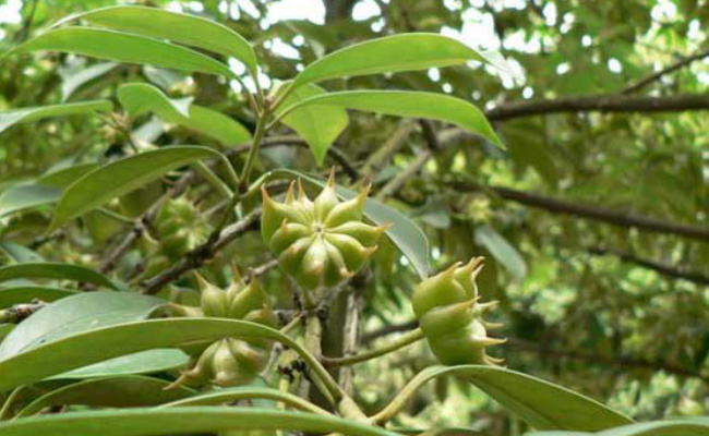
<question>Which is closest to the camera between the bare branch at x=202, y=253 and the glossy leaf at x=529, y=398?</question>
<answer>the glossy leaf</answer>
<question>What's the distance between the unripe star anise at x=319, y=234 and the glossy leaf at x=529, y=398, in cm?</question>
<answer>6.9 cm</answer>
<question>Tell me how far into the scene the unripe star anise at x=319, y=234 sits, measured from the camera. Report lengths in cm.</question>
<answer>37.3 cm</answer>
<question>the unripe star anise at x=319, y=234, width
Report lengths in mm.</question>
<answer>29 mm</answer>
